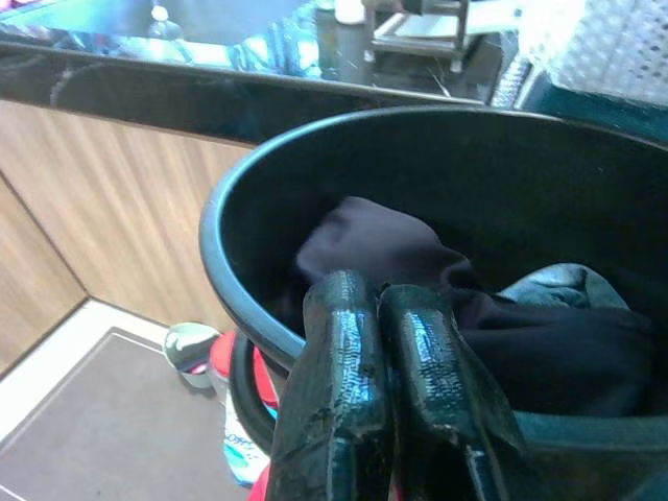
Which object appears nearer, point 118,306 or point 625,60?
point 625,60

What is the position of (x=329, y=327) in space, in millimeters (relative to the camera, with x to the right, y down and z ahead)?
(-1, 12, 72)

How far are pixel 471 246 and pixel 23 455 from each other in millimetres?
1087

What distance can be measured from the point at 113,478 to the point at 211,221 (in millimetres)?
959

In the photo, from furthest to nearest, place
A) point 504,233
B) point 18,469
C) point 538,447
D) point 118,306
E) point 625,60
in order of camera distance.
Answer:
point 118,306, point 18,469, point 504,233, point 625,60, point 538,447

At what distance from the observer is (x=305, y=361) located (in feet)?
0.230

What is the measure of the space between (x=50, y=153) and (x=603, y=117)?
96.0 cm

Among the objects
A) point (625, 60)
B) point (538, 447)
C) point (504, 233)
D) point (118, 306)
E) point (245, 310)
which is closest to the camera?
point (538, 447)

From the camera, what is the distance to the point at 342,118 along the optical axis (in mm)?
324

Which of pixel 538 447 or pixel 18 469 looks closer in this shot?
pixel 538 447

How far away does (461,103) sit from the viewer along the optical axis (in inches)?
17.39

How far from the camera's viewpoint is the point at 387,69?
20.05 inches

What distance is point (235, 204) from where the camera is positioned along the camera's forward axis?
245mm

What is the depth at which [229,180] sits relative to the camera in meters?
0.242

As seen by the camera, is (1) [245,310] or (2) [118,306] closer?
(1) [245,310]

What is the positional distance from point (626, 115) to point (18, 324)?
1.336 meters

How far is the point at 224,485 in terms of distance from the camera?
2.908 feet

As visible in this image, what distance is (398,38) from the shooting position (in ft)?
1.688

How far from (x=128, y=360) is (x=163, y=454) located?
264mm

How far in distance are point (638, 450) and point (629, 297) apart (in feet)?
0.883

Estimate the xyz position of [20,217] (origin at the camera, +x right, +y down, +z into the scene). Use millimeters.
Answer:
(-760, -88, 1020)

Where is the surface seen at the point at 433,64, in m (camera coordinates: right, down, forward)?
(0.119, -0.229, 0.509)

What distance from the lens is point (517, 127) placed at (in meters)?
0.337
